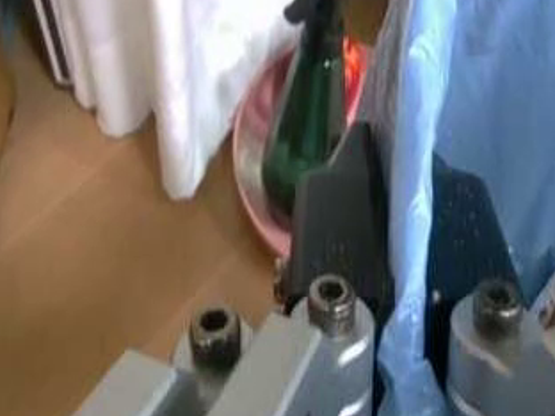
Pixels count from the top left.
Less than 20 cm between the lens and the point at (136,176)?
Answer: No.
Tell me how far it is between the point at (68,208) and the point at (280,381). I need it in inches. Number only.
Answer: 19.8
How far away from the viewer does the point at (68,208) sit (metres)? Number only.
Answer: 0.543
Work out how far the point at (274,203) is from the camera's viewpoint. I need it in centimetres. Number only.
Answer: 52.8
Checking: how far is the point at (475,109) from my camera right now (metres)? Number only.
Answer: 0.199
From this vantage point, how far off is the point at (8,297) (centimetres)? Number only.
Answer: 50.9
